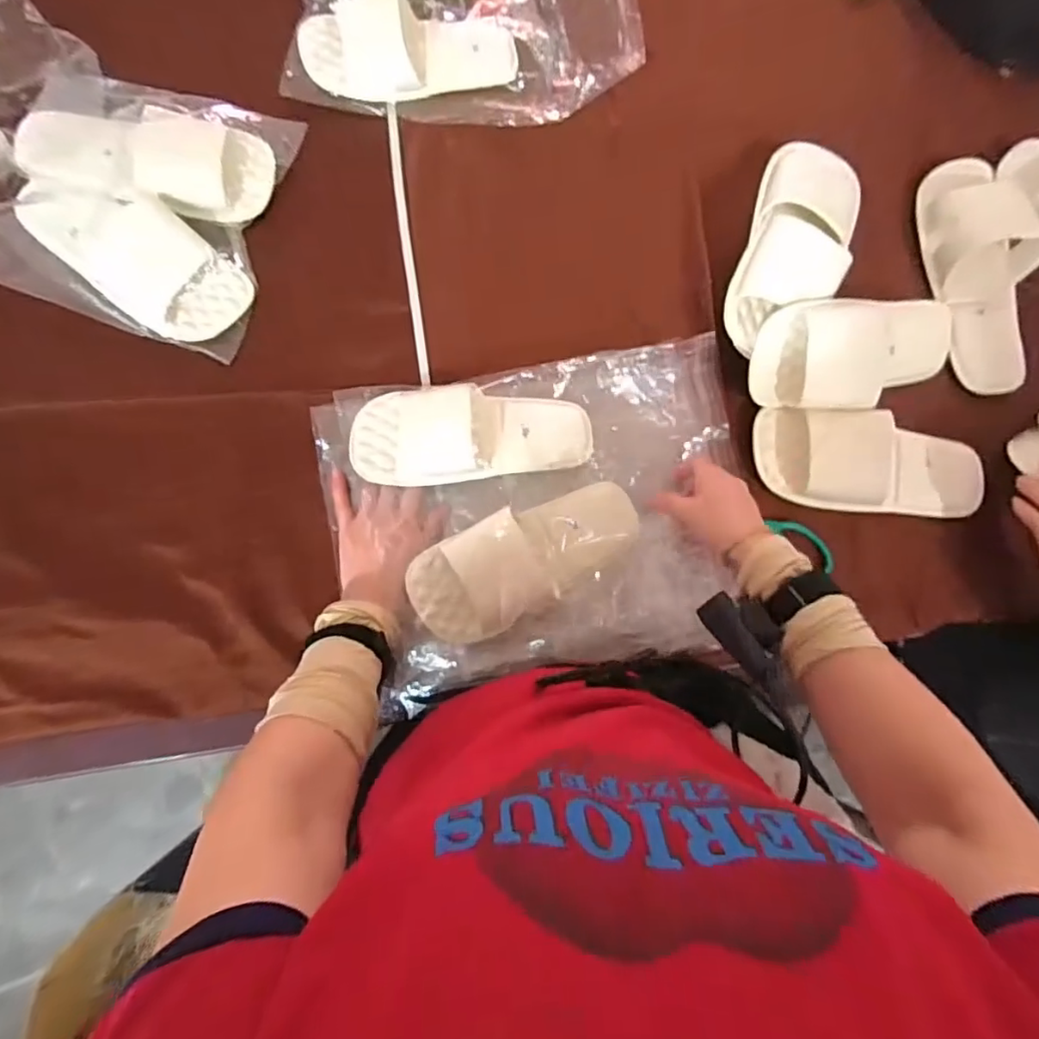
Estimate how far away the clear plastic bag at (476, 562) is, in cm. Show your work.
Edges: (324, 501), (730, 432)
Real size across the view ≈ 39.7 cm
Apparent size = sqrt((730 - 324)^2 + (501 - 432)^2) = 412 px
Focal length ≈ 590 px
Distance from the camera = focal length * real size / apparent size = 590 * 39.7 / 412 = 56.9 cm
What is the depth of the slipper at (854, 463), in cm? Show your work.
Edges: (751, 452), (983, 468)
Real size across the view ≈ 24.1 cm
Apparent size = sqrt((983 - 751)^2 + (468 - 452)^2) = 233 px
Distance from the camera = focal length * real size / apparent size = 590 * 24.1 / 233 = 61.0 cm
